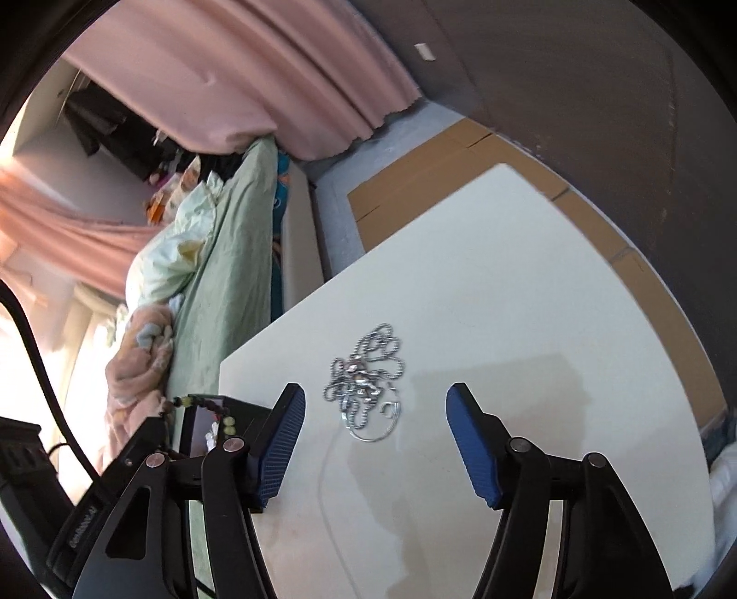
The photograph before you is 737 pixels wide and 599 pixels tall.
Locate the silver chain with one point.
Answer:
[366, 387]

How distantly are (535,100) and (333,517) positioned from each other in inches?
34.43

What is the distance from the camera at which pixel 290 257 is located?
2.518 ft

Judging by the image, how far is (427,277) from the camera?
8.69 inches

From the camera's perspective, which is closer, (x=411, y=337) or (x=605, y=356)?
(x=605, y=356)

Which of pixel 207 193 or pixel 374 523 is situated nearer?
pixel 374 523

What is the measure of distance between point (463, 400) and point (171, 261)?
30.70 inches

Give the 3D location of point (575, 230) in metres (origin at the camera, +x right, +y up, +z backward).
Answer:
(0.141, 0.060, -0.154)

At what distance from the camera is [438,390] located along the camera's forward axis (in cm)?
17.9

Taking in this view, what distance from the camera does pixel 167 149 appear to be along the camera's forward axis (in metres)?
1.617

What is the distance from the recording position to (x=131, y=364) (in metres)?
0.438

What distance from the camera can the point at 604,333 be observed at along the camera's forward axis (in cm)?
12.3

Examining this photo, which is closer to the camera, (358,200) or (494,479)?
(494,479)

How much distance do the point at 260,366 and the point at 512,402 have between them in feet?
0.878

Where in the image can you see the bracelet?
(216, 410)

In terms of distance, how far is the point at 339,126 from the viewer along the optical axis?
49.38 inches

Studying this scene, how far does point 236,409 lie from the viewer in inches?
9.18

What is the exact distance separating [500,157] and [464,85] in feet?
1.067

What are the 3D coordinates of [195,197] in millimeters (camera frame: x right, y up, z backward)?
(-704, 473, -896)
